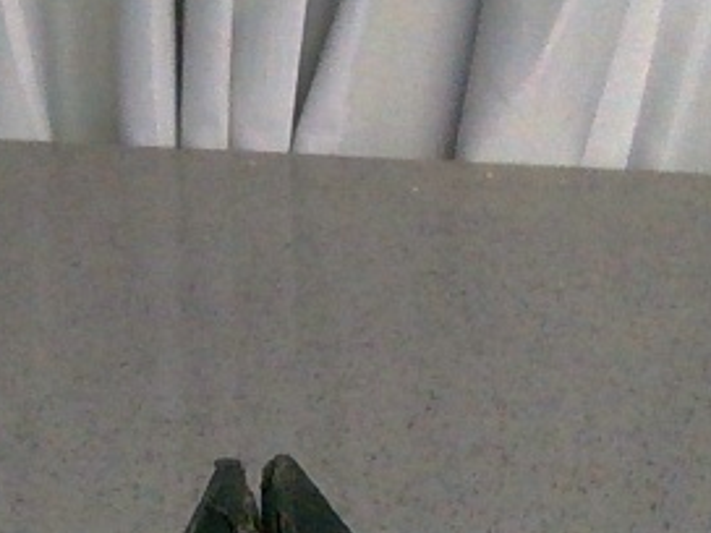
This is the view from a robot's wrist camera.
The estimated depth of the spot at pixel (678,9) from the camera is 24.1 inches.
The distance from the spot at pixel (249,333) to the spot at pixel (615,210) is 9.6 inches.
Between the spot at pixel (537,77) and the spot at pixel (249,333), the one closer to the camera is the spot at pixel (249,333).
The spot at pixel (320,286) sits 21.5 inches from the camera.
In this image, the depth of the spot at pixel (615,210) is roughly 24.9 inches.
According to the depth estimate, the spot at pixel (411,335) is 20.3 inches from the camera.
